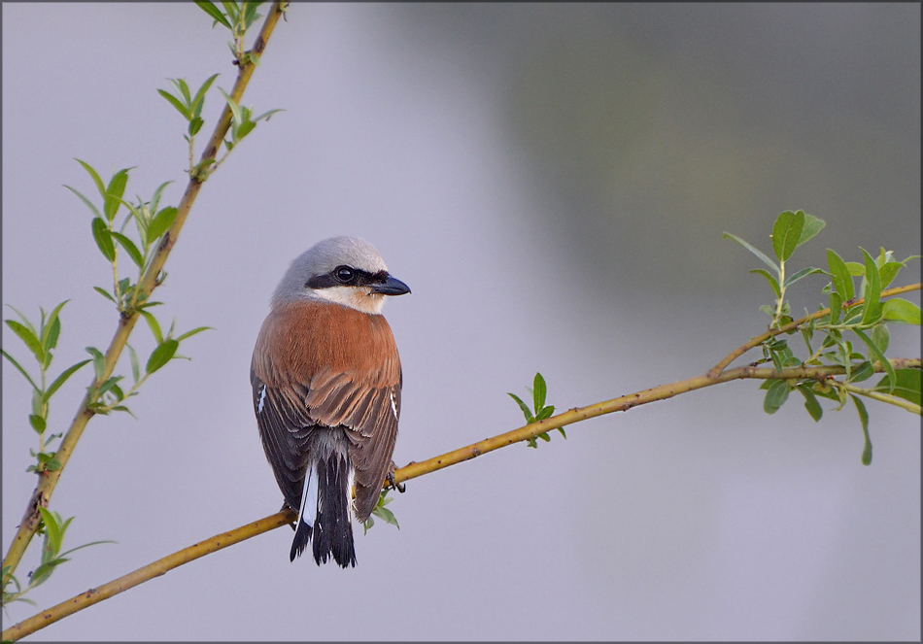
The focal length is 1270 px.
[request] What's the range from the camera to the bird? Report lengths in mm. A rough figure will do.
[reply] About 623 mm
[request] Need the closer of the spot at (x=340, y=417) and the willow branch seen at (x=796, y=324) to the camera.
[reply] The willow branch seen at (x=796, y=324)
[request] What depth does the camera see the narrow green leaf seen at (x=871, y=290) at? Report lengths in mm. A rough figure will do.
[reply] About 453 mm
